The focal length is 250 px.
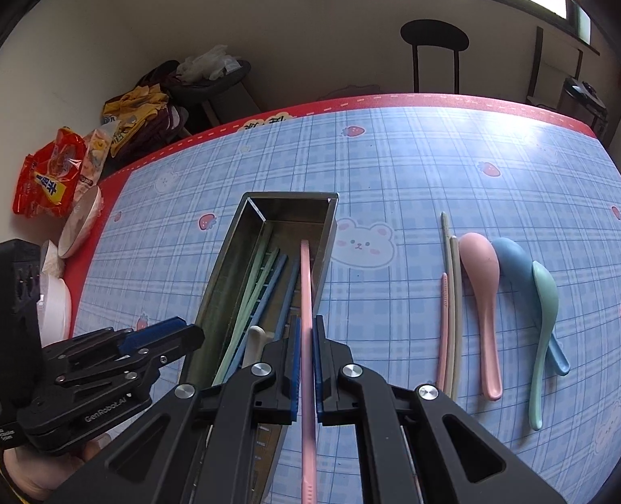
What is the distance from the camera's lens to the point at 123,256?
0.319 meters

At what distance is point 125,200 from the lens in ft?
1.316

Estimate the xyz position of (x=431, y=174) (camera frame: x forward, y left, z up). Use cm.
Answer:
(24.0, -13.3, 8.5)

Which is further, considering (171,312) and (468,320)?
(171,312)

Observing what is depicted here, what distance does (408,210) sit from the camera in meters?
0.228

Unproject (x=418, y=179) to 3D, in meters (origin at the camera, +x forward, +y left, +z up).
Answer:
(0.242, -0.116, 0.078)

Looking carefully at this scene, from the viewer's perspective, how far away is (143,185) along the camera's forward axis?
39.7 cm

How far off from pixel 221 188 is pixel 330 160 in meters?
0.148

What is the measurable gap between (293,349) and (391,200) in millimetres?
193

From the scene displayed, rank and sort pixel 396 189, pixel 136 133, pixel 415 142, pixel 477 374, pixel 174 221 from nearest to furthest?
pixel 477 374 < pixel 396 189 < pixel 415 142 < pixel 174 221 < pixel 136 133

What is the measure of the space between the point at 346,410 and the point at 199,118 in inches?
40.12

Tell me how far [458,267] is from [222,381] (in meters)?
0.228

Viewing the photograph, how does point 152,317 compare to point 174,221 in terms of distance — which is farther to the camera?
point 174,221

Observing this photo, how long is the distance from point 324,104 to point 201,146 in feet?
0.742

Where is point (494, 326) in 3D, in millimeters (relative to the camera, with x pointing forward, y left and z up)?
(153, -149, -59)

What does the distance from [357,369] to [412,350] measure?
120mm

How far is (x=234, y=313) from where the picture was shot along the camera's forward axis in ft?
0.744

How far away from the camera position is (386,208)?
236 mm

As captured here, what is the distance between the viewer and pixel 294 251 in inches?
9.40

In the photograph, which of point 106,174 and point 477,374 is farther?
point 106,174

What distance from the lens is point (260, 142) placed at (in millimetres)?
340

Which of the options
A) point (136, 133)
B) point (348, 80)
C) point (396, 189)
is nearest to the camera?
point (396, 189)

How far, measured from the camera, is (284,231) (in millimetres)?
252
